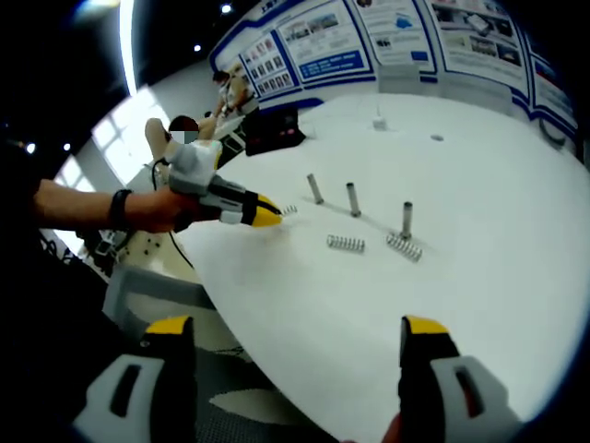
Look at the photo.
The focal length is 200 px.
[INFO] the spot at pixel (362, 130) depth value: 20.0 in
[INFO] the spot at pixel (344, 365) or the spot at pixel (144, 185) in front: the spot at pixel (344, 365)
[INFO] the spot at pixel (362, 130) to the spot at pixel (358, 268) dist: 18.0 in
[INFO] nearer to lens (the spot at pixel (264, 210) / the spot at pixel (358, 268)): the spot at pixel (358, 268)
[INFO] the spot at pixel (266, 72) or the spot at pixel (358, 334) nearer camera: the spot at pixel (358, 334)
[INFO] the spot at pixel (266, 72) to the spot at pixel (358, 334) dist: 140.9 in
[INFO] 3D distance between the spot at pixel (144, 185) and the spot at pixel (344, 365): 183.0 in
